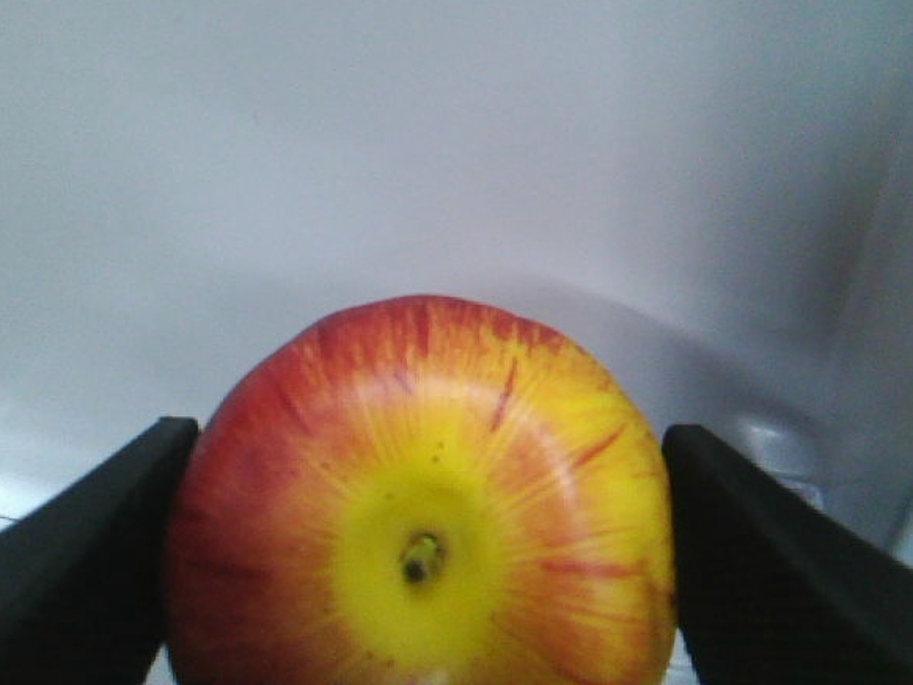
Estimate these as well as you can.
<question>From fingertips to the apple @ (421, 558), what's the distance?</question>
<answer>about 2.7 centimeters</answer>
